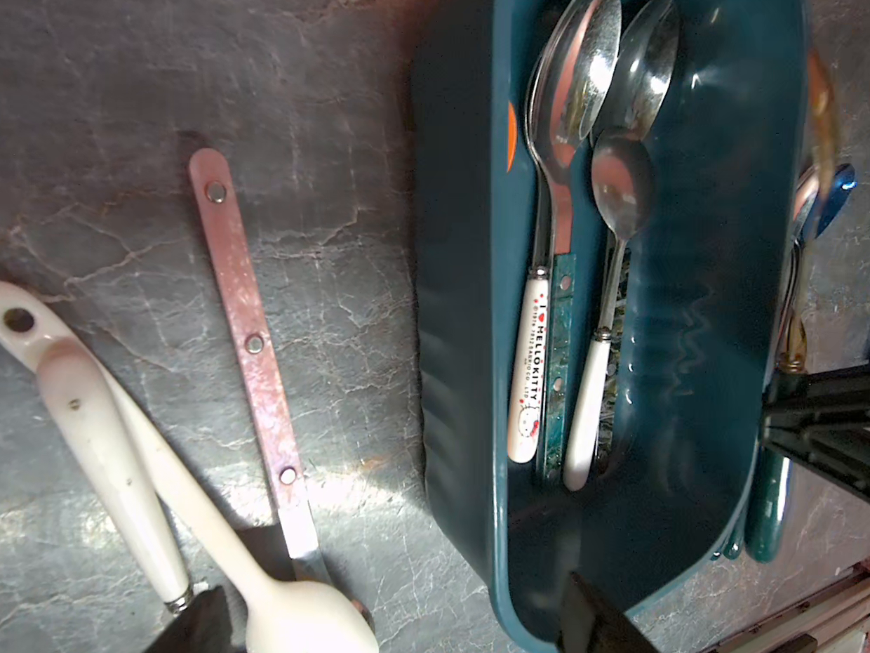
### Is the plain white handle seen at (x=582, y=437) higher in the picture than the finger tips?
Yes

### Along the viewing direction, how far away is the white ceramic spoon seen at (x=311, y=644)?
~0.168m

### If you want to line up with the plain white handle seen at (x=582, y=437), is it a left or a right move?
Right

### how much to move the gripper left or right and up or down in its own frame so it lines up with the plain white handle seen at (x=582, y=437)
0.095m right / 0.063m down

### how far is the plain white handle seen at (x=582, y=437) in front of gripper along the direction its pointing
~0.134m

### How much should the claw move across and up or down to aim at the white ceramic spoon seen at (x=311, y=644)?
0.030m left / 0.077m down

